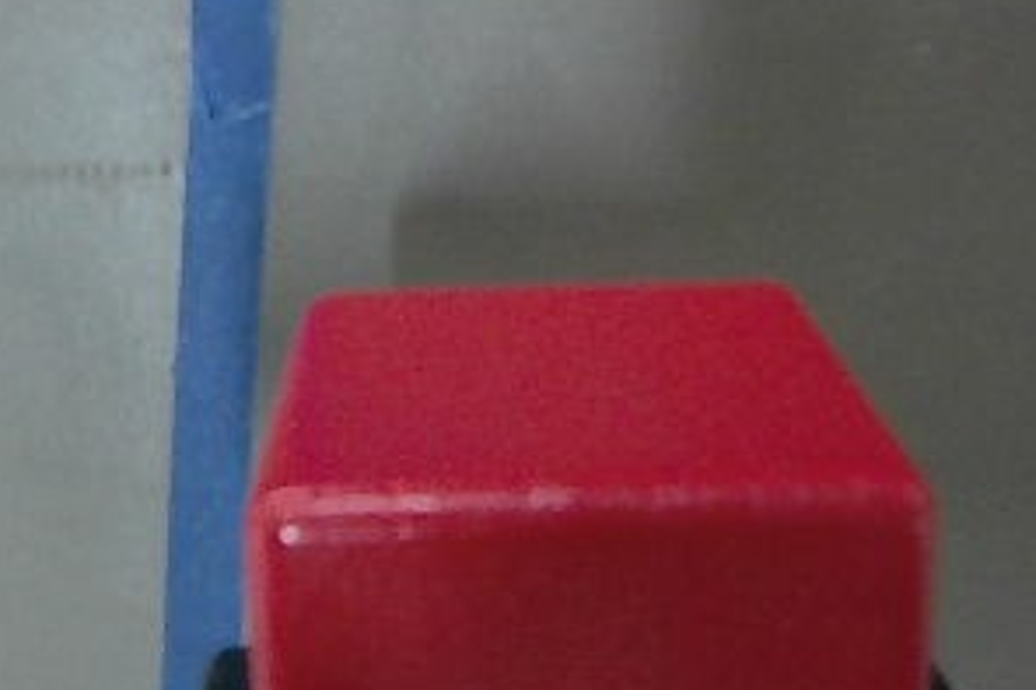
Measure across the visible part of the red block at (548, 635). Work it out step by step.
Physical size ≈ 4.6 cm
Opposite edges: (253, 635), (925, 635)
Apparent size = 925 − 253 = 672 px
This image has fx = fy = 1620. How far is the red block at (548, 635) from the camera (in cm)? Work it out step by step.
Distance = focal length × physical size / apparent size = 1620 × 4.6 / 672 = 11.1 cm
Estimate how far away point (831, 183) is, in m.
0.191
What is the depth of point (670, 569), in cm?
11.1
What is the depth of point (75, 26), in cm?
19.1
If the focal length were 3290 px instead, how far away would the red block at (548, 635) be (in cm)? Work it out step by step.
Distance = focal length × physical size / apparent size = 3290 × 4.6 / 672 = 22.5 cm
